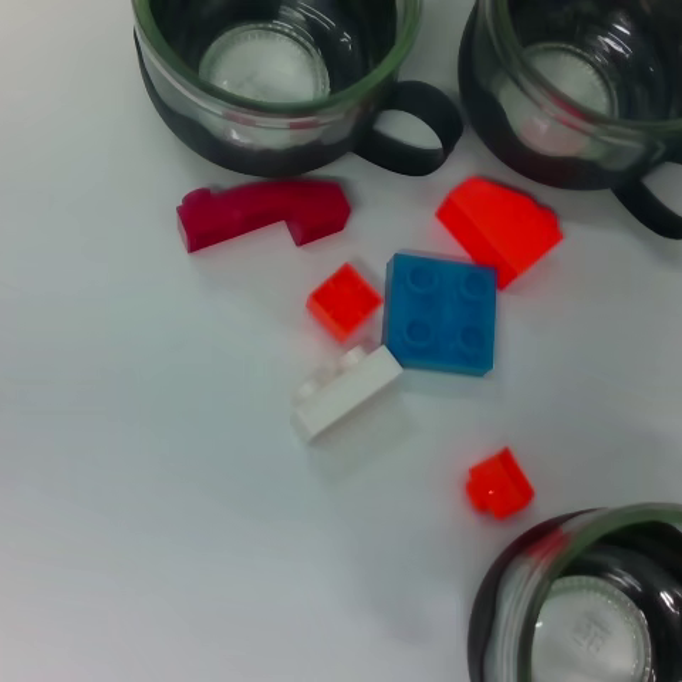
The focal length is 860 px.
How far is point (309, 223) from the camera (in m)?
0.249
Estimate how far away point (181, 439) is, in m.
0.243
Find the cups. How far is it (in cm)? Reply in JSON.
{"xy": [270, 64], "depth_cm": 27.4}
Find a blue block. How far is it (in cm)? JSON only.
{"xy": [442, 313], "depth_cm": 25.0}
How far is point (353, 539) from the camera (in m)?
0.241
